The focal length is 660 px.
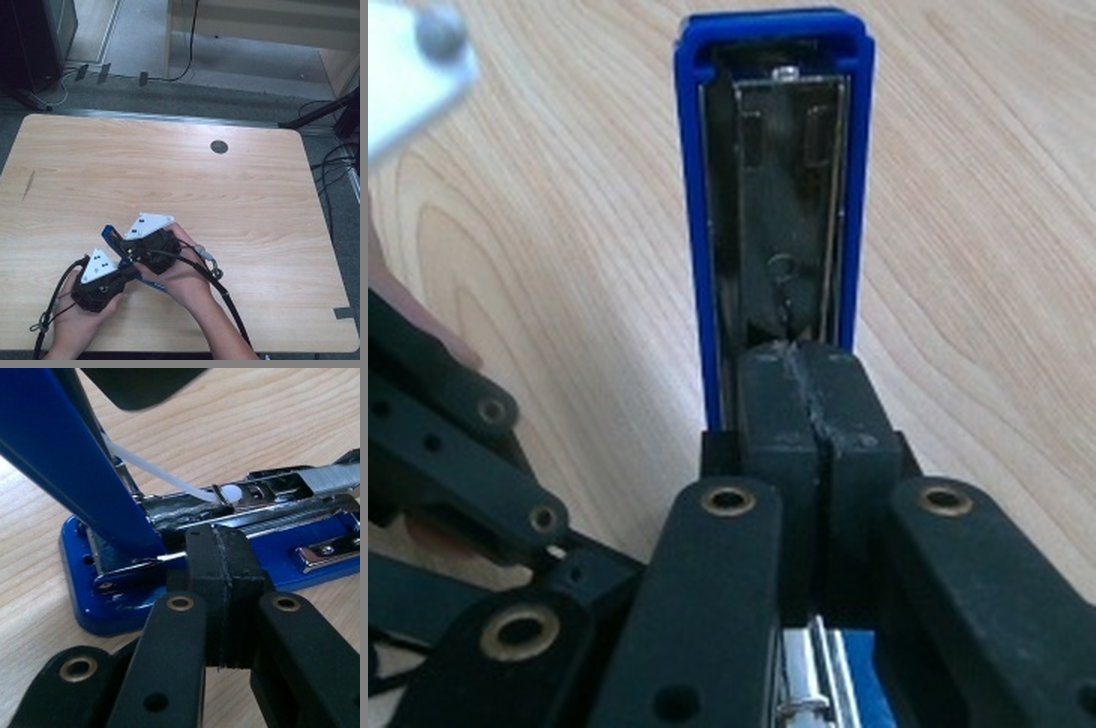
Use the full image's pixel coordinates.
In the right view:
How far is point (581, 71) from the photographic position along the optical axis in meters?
0.263

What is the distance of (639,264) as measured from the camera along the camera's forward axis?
0.217 metres

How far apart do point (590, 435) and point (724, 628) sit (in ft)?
0.460

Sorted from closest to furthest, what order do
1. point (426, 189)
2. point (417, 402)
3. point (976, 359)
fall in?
point (417, 402) → point (976, 359) → point (426, 189)

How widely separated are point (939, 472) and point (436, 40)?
158 mm

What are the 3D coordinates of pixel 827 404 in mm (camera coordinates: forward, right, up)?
(85, 12, -5)

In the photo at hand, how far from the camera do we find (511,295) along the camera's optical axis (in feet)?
0.692

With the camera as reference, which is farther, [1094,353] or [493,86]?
[493,86]

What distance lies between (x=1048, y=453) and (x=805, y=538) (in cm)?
13.5

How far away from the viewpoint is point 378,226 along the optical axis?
0.734 ft

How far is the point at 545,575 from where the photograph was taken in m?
0.124

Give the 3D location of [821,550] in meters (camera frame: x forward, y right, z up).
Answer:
(0.080, 0.011, -0.023)

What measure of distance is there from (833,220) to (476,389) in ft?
0.235

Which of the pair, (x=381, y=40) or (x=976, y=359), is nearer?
(x=381, y=40)

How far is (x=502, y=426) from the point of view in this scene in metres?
0.123

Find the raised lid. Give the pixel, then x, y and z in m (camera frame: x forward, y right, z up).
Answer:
(779,150), at (0.092, 0.007, 0.030)

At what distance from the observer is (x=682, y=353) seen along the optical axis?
202 mm

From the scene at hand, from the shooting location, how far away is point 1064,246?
8.80 inches
